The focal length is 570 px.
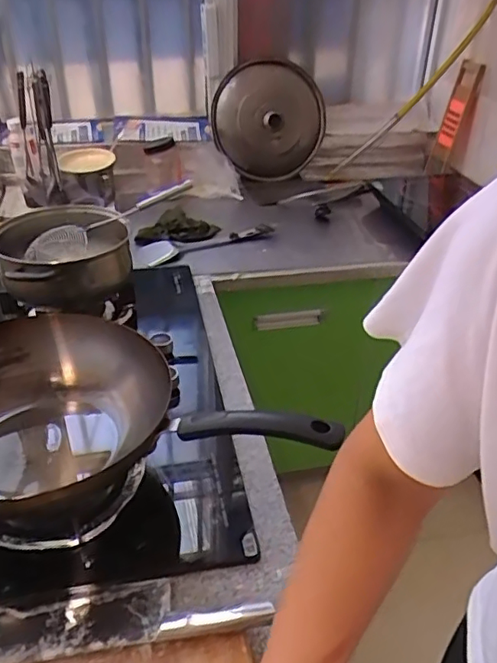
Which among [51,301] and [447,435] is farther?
[51,301]

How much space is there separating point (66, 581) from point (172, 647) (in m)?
0.146

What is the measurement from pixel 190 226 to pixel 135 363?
0.685m

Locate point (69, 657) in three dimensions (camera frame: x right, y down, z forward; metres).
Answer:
(-0.163, 0.298, 0.533)

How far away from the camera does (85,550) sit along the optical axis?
64.7 centimetres

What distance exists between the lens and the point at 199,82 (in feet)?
4.881

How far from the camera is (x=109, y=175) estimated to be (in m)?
1.393

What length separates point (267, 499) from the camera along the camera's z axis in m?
0.724

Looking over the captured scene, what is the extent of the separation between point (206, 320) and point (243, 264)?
0.296 m

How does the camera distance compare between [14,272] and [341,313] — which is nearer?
[14,272]

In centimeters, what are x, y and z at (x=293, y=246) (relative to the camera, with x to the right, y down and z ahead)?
(11.0, -20.5, 138.0)

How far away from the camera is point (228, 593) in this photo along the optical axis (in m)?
0.624

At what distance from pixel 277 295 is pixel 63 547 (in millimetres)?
743

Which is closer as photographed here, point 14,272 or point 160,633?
point 160,633

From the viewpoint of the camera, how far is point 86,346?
2.490ft

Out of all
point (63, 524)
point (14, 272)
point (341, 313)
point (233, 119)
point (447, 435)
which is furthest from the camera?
point (233, 119)

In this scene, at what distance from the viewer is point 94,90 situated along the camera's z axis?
1466 millimetres

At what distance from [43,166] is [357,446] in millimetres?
1135

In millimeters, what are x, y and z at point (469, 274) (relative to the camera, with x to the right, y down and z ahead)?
(119, -31, 308)

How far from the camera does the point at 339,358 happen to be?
4.384 feet

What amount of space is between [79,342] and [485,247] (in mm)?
588

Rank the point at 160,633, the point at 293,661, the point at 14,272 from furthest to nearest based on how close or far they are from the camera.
the point at 14,272 > the point at 160,633 > the point at 293,661

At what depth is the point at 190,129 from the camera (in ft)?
5.014
